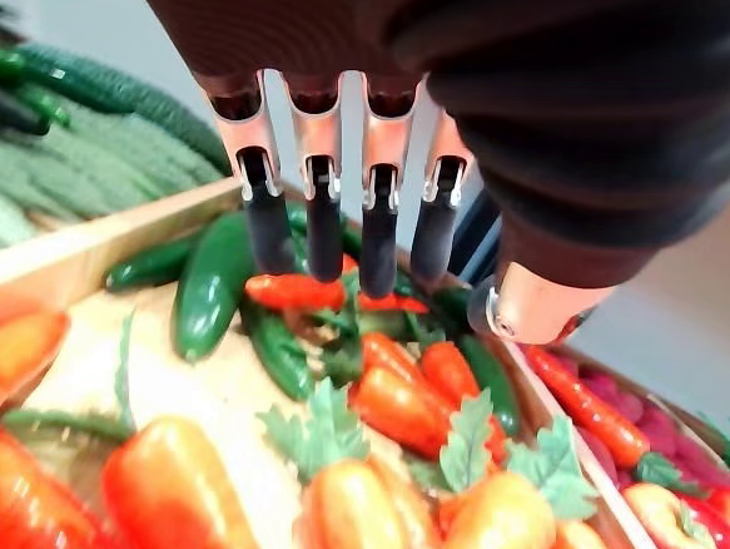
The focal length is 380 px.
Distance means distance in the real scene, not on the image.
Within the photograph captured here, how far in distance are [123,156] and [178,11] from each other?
29.6 centimetres

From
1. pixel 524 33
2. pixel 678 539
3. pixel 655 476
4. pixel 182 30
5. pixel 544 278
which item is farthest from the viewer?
pixel 655 476

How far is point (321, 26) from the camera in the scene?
0.064 m

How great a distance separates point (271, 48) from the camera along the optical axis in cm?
7.2

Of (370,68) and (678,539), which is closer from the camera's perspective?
(370,68)

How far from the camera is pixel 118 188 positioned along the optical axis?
261 millimetres

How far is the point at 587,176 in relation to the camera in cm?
6.6

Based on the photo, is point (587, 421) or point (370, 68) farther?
point (587, 421)

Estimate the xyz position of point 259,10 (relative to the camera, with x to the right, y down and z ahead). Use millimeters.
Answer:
(-17, -43, 62)

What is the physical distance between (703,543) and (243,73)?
1.085 ft

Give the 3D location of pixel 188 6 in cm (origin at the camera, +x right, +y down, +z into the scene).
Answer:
(-2.9, -4.4, 6.3)

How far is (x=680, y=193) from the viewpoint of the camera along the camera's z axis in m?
0.066

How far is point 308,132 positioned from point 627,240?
3.75 inches

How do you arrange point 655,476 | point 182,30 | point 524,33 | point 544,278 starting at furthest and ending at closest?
point 655,476, point 544,278, point 182,30, point 524,33

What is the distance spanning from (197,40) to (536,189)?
70 millimetres

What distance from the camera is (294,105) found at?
120 mm

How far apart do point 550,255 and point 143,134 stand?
388 mm

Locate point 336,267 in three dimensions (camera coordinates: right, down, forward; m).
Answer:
(-0.013, -0.003, 0.163)

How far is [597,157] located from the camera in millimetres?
63

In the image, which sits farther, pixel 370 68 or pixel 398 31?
pixel 370 68

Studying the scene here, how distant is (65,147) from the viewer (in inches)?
10.34

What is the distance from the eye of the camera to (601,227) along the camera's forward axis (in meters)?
0.078

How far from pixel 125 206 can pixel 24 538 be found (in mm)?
223
